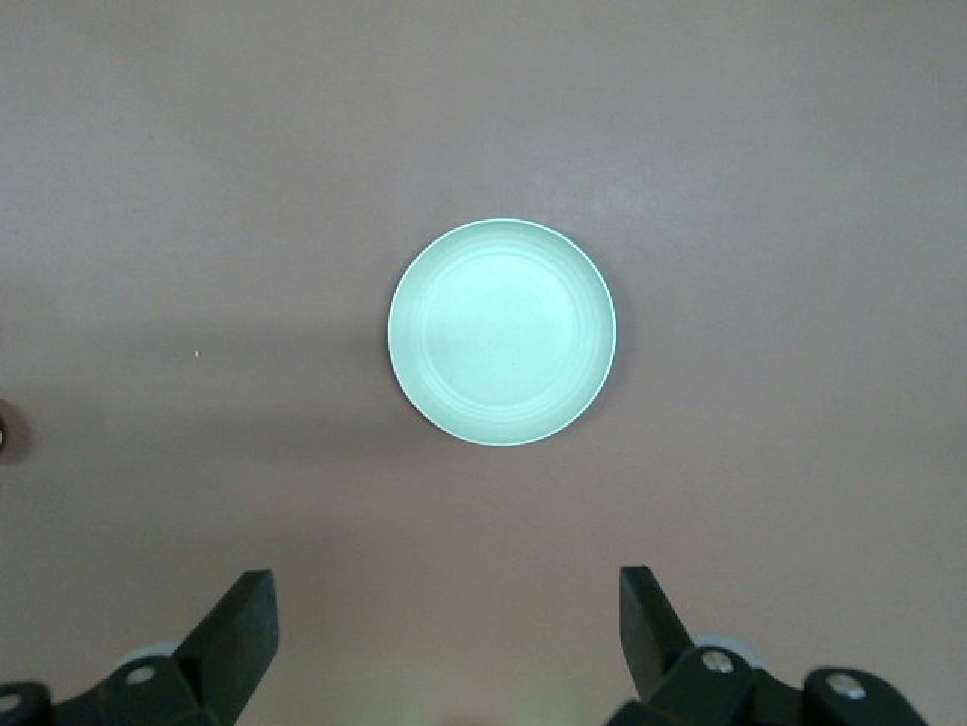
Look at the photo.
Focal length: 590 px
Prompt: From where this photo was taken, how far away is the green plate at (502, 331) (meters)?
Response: 0.59

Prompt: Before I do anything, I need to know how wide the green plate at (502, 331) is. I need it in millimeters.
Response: 227

